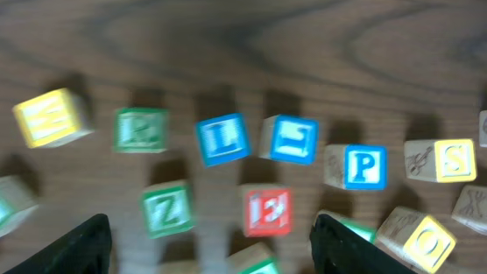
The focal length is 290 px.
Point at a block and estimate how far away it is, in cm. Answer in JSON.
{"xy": [52, 117], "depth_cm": 18.3}
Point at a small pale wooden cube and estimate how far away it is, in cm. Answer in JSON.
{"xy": [413, 235], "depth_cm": 19.7}
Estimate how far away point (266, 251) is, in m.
0.201
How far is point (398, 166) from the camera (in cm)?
23.1
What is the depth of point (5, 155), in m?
0.209
